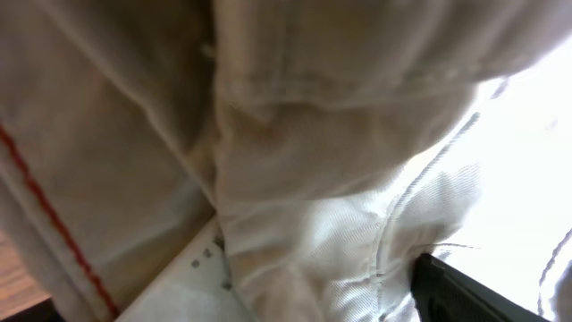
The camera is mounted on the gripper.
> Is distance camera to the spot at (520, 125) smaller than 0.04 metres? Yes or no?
No
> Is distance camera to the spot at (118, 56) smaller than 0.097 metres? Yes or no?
Yes
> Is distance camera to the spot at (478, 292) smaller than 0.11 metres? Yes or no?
Yes
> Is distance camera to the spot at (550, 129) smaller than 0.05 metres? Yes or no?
No
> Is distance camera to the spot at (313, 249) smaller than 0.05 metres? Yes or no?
No
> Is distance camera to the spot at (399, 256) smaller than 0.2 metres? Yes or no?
Yes
